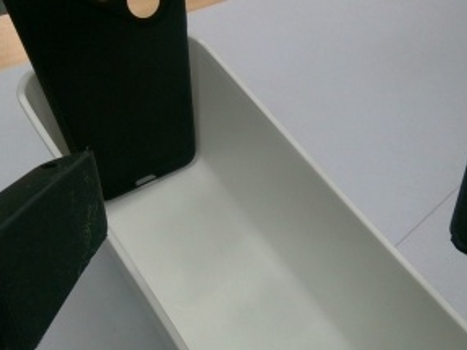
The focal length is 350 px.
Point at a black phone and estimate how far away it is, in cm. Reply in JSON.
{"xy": [108, 56], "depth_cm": 17.7}
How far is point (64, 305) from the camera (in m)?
0.203
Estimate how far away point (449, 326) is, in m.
0.141
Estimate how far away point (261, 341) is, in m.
0.209
